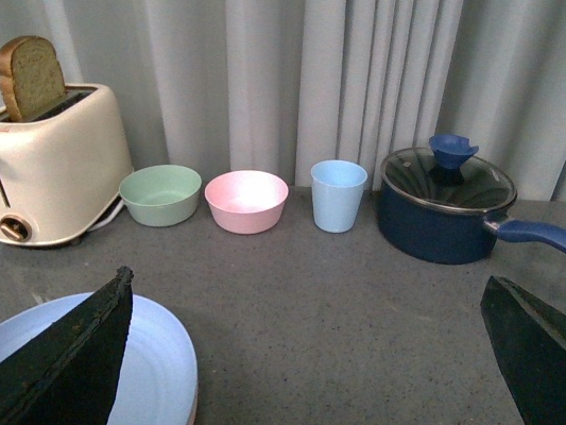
gripper translation to the blue plate seen at (141,363) = 12.4 cm to the left, 25.6 cm down and 17.7 cm forward
